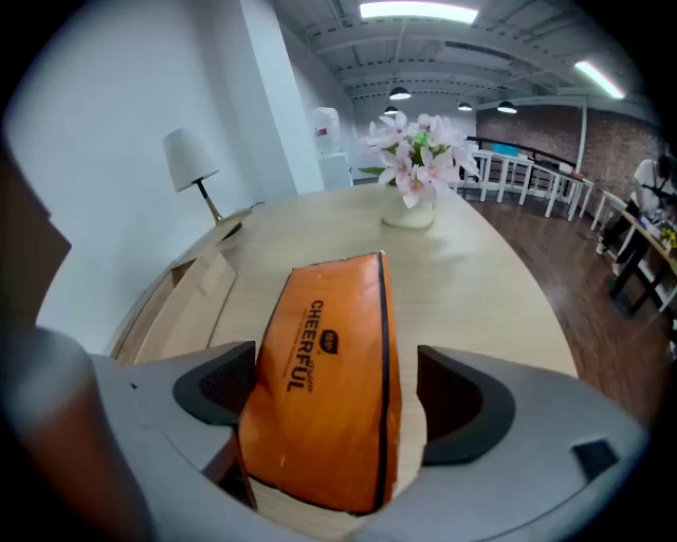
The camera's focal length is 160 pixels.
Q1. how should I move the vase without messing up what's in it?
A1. Grip the white vase body low down and keep it upright, staying clear of the petals.

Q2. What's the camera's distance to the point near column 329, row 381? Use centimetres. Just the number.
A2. 6.7

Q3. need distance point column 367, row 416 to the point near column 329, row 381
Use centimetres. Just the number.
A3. 2.4

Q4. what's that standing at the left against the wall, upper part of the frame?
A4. a table lamp with a white shade

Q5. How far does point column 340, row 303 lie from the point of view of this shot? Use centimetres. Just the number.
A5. 10.6

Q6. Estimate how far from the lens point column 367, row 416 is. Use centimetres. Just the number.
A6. 5.3

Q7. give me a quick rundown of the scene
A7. A gripper with grey fingers and black pads is at an orange package with dark edges on a light wood table. Further back on the table are pale flowers, with a lamp and a wooden tray or box off to the left. Behind that is a big room with a dark wood floor, white tables, ceiling lights and a person on the right.

